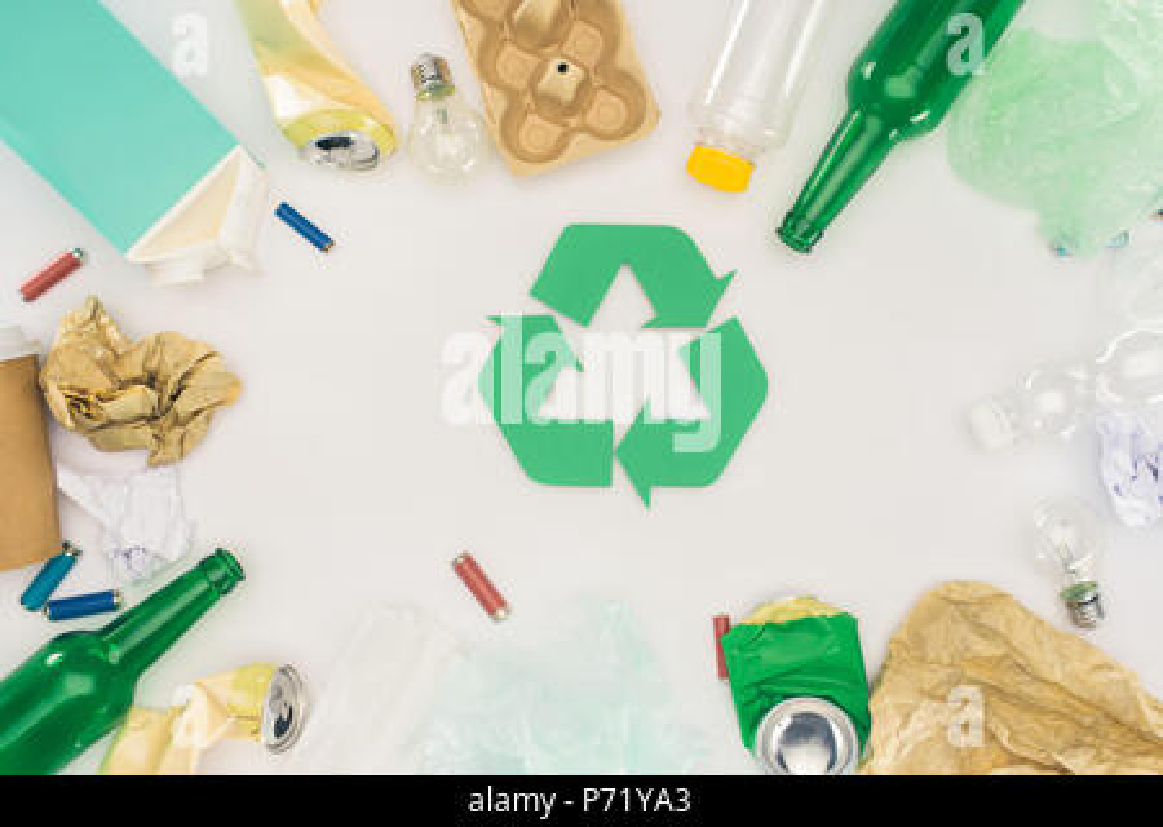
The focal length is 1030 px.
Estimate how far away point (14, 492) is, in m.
0.65
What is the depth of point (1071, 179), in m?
0.66
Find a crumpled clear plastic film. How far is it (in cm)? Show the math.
Position in the image: (562, 706)
Endpoints: (432, 717), (668, 696)
Size in pixels = sqrt((668 - 432)**2 + (717 - 696)**2) = 237 px
Real size ~ 14.9 cm
Distance from the camera = focal length * real size / size in pixels = 1030 * 14.9 / 237 = 64.8 cm
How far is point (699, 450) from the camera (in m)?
0.67
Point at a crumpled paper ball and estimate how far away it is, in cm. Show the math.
Position in the image: (133, 386)
Endpoints: (45, 360), (228, 404)
Size in pixels = sqrt((228 - 45)**2 + (404 - 360)**2) = 188 px
Real size ~ 12.1 cm
Distance from the camera = focal length * real size / size in pixels = 1030 * 12.1 / 188 = 66.3 cm
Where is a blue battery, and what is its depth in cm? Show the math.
Position in the image: (83, 606)
Endpoints: (45, 611), (120, 600)
Size in pixels = sqrt((120 - 45)**2 + (611 - 600)**2) = 76 px
Real size ~ 4.9 cm
Distance from the camera = focal length * real size / size in pixels = 1030 * 4.9 / 76 = 66.4 cm
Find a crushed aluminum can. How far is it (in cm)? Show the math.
Position in the image: (807, 740)
Endpoints: (755, 737), (859, 743)
Size in pixels = sqrt((859 - 755)**2 + (743 - 737)**2) = 104 px
Real size ~ 6.2 cm
Distance from the camera = focal length * real size / size in pixels = 1030 * 6.2 / 104 = 61.4 cm
